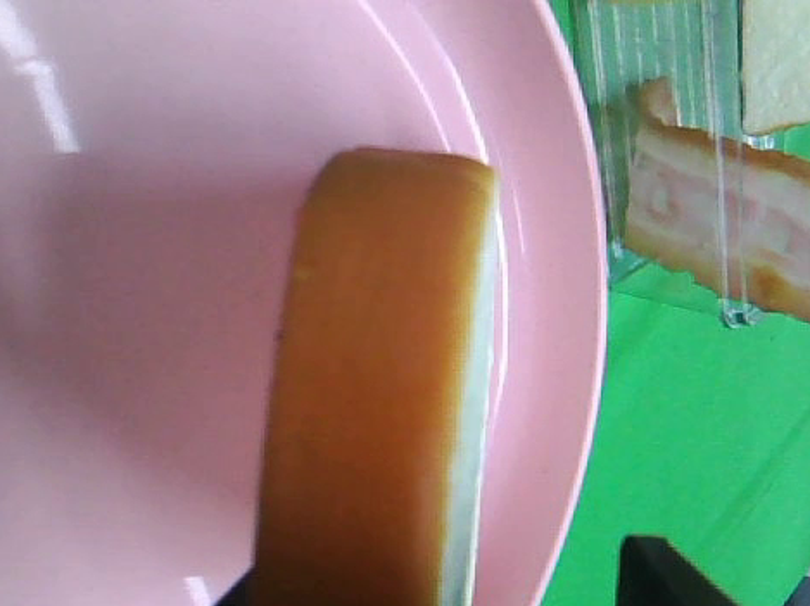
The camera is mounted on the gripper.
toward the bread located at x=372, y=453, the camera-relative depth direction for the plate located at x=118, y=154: closer
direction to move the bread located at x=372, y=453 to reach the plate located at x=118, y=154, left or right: left
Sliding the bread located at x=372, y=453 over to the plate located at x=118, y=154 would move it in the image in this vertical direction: up.
